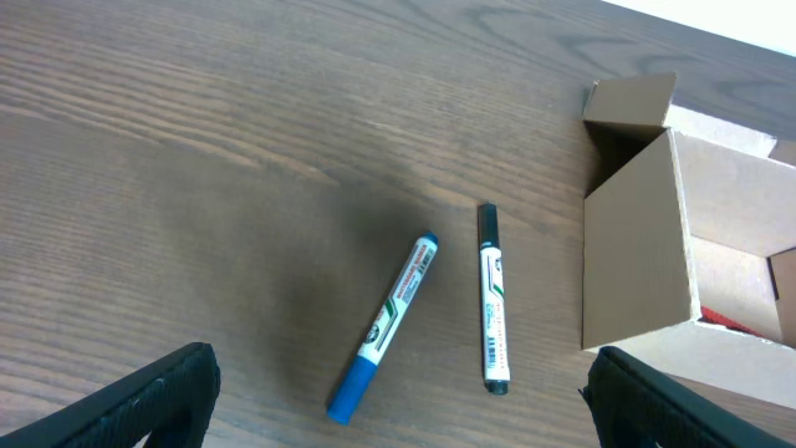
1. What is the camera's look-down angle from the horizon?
62°.
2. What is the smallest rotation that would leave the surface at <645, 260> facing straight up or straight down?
89°.
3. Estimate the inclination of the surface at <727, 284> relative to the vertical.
90°.
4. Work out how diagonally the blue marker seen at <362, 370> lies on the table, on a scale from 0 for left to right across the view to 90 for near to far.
63°.
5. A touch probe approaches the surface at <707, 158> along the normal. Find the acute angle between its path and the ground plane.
4°.
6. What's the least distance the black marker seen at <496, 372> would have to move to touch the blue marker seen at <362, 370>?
0.034 meters.
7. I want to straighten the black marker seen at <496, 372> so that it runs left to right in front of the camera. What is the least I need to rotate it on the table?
87°.
